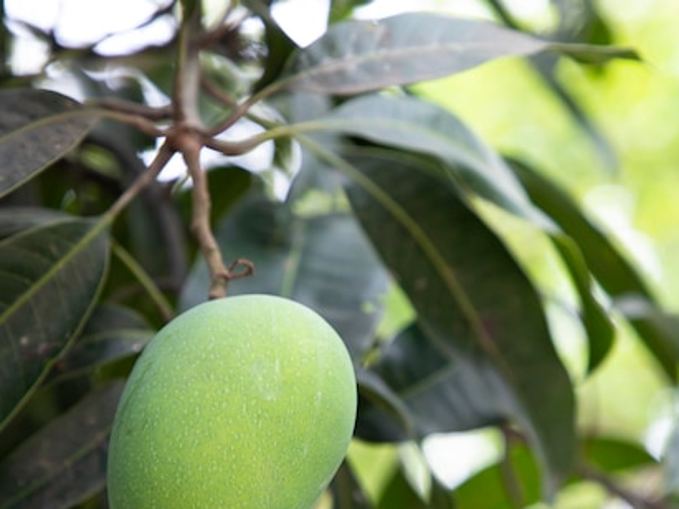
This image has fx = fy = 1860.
Say the depth of the green leaf located at (x=412, y=52). (in millimeters)
Answer:
762 mm
The green leaf located at (x=412, y=52) and the unripe mango fruit located at (x=227, y=440): distance in millimeters?
Answer:
246 mm
Depth difference? the spot at pixel (x=137, y=260) vs. the spot at pixel (x=286, y=389). (in millimeters)
Answer:
343 mm
What's the z-distance of the unripe mango fruit from the camera in millimeters?
Answer:
576 mm
Give the depth of the spot at pixel (x=65, y=195) relative to the camera. (in millimeters)
Answer:
959 mm
Tell me the distance from the viewpoint to the spot at pixel (x=48, y=142). (in millimeters)
Answer:
700 mm
What is the distance between the spot at pixel (x=65, y=195) and the spot at pixel (x=286, y=389), measured point to point in millimeters?
Answer:
401 mm
